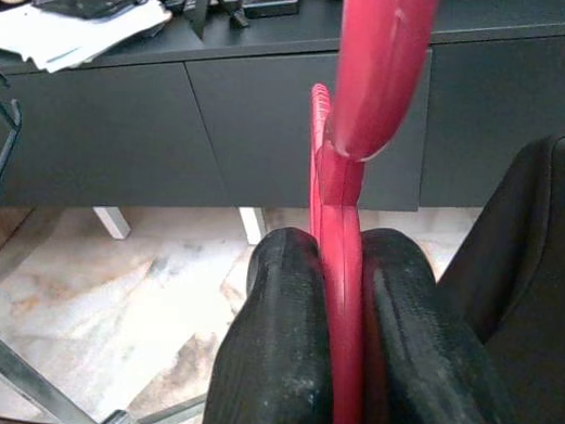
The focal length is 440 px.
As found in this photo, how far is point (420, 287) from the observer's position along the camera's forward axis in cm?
7.0

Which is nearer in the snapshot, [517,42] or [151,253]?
[517,42]

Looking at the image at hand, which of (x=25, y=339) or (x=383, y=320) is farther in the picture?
(x=25, y=339)

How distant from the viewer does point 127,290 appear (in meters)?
1.10

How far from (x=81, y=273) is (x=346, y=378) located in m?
1.23

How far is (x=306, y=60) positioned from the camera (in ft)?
2.20

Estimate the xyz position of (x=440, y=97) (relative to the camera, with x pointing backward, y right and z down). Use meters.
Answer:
(-0.658, 0.240, -0.174)

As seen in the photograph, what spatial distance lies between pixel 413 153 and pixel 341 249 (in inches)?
27.75

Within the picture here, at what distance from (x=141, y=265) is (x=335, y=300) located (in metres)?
1.15

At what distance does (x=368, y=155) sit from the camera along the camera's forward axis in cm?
6.7

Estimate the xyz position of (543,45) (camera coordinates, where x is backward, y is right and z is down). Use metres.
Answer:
(-0.575, 0.350, -0.224)

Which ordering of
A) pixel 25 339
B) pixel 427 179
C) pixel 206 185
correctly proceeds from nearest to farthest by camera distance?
pixel 427 179
pixel 206 185
pixel 25 339

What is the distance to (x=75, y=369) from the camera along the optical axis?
972 mm

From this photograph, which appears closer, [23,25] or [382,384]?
[382,384]

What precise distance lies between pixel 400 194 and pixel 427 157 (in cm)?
10.0

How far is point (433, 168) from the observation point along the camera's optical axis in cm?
75.8

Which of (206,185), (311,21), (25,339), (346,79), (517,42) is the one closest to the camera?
(346,79)

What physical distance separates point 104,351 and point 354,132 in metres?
1.06

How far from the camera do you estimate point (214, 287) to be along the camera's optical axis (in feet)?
3.49

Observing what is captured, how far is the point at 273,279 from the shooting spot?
7.2cm

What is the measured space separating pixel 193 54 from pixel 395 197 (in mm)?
434

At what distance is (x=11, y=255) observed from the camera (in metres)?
1.27

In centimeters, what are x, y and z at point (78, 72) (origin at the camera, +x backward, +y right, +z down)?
(-76.3, -34.3, -23.6)
